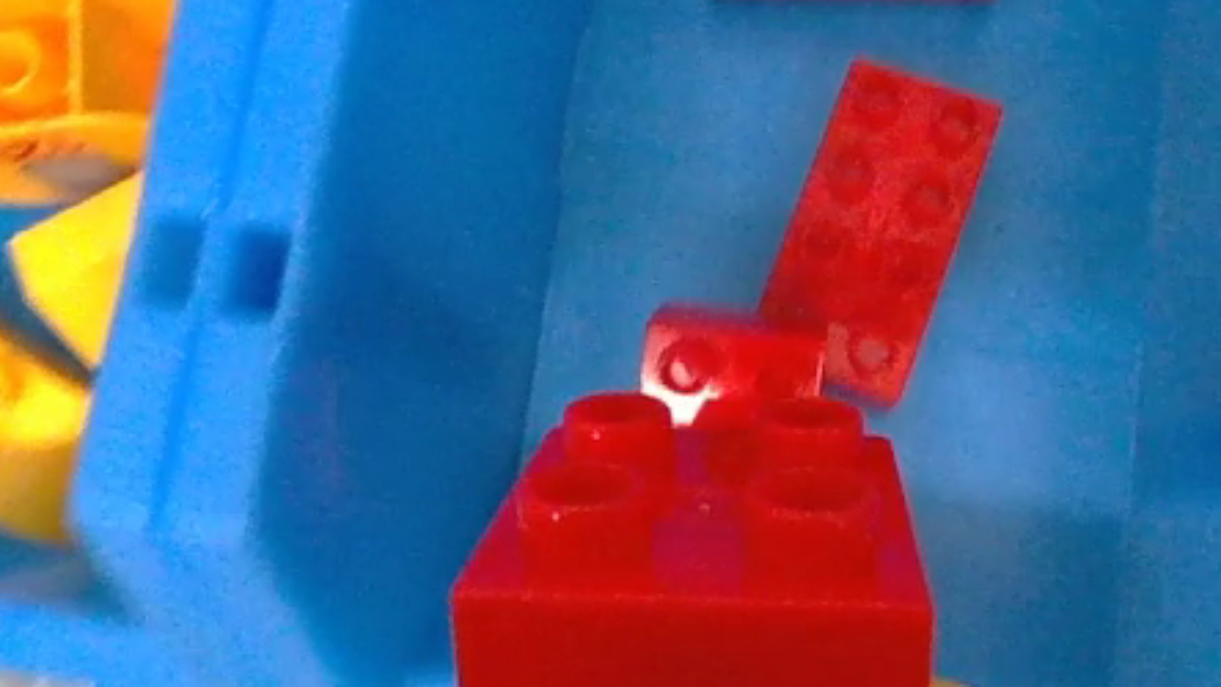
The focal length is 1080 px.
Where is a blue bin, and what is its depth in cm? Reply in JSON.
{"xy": [1219, 430], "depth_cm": 18.1}
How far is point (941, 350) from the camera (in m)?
0.223
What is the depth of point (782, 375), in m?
0.186
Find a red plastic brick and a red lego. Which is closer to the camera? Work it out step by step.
Red plastic brick: at (694, 627), depth ~ 6.4 cm
Red lego: at (859, 270), depth ~ 20.8 cm
Depths: 6.4 < 20.8
Closer to the camera: red plastic brick
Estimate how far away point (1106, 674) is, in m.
0.209
